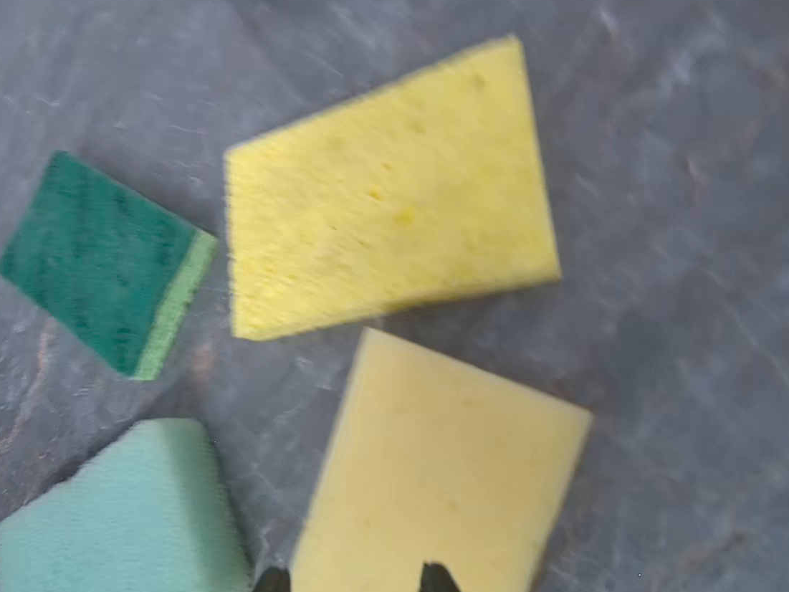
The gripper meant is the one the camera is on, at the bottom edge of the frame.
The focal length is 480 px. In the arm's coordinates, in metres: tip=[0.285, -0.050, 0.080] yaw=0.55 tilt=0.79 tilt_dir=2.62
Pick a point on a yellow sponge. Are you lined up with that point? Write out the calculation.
Yellow sponge: at (390, 210)
Spot straight below the gripper: (438, 534)
Gap right in the image ≈ -0.014 m
Gap up in the image ≈ 0.099 m
Image right, in the arm's axes = (cos(yaw), sin(yaw)) = (cos(0.55), sin(0.55)) = (0.853, 0.523)
Image up, in the arm's axes = (-sin(yaw), cos(yaw)) = (-0.523, 0.853)
Move = gap right * image right + gap up * image up = -0.014 * (0.853, 0.523) + 0.099 * (-0.523, 0.853) = (-0.064, 0.077) m
Goal = tip + move = (0.285, -0.050) + (-0.064, 0.077) = (0.221, 0.027) m
Length of the move = sqrt((-0.064)^2 + 0.077^2) = 0.100 m
Lined up (within 0.02 m)? 0.100 >= 0.02, so no
